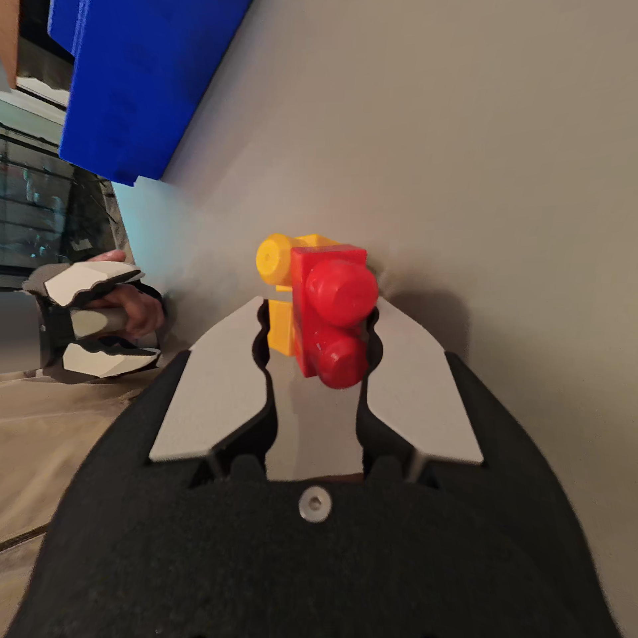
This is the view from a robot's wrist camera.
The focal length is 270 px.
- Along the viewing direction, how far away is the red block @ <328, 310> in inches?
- 4.0 inches
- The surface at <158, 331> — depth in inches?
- 14.8 inches
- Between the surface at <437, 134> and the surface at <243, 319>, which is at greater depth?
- the surface at <437, 134>
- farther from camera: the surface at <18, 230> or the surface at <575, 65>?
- the surface at <18, 230>
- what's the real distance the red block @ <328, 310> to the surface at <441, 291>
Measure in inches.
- 2.8 inches
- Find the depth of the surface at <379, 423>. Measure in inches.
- 2.7 inches
